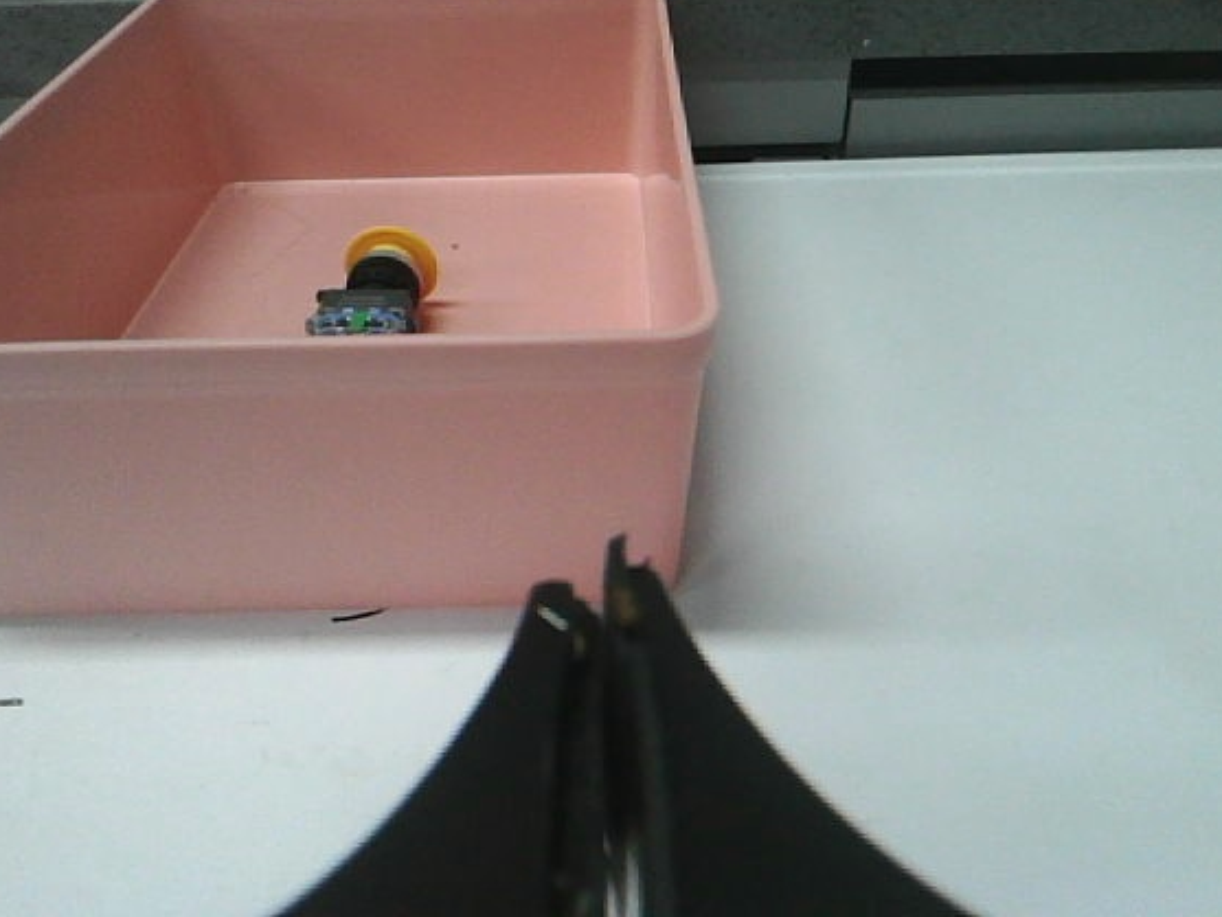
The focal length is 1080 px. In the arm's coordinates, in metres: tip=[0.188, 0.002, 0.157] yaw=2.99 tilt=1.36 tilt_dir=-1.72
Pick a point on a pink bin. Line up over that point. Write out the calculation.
Pink bin: pixel (301, 457)
Where the gripper would land: below the image
Gap right in the image ≈ -0.081 m
Gap up in the image ≈ 0.143 m
Image right, in the arm's axes = (cos(yaw), sin(yaw)) = (cos(2.99), sin(2.99)) = (-0.989, 0.151)
Image up, in the arm's axes = (-sin(yaw), cos(yaw)) = (-0.151, -0.989)
Move = gap right * image right + gap up * image up = -0.081 * (-0.989, 0.151) + 0.143 * (-0.151, -0.989) = (0.059, -0.154) m
Target = tip + move = (0.188, 0.002) + (0.059, -0.154) = (0.247, -0.152) m
Distance to move = sqrt(0.059^2 + (-0.154)^2) = 0.165 m
Already lined up (within 0.02 m)? 0.165 >= 0.02, so no
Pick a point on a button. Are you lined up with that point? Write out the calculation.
Button: pixel (376, 286)
Where the gripper would land: below the image
Gap right in the image ≈ -0.089 m
Gap up in the image ≈ 0.291 m
Image right, in the arm's axes = (cos(yaw), sin(yaw)) = (cos(2.99), sin(2.99)) = (-0.989, 0.151)
Image up, in the arm's axes = (-sin(yaw), cos(yaw)) = (-0.151, -0.989)
Move = gap right * image right + gap up * image up = -0.089 * (-0.989, 0.151) + 0.291 * (-0.151, -0.989) = (0.044, -0.301) m
Target = tip + move = (0.188, 0.002) + (0.044, -0.301) = (0.232, -0.299) m
Distance to move = sqrt(0.044^2 + (-0.301)^2) = 0.304 m
Lined up (within 0.02 m)? 0.304 >= 0.02, so no
